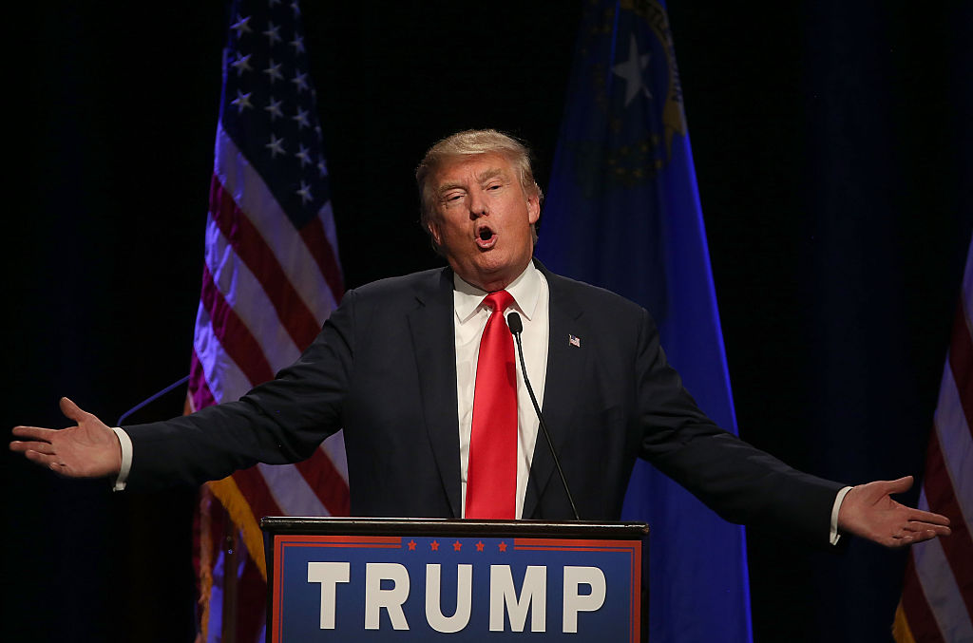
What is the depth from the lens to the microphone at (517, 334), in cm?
1118.3
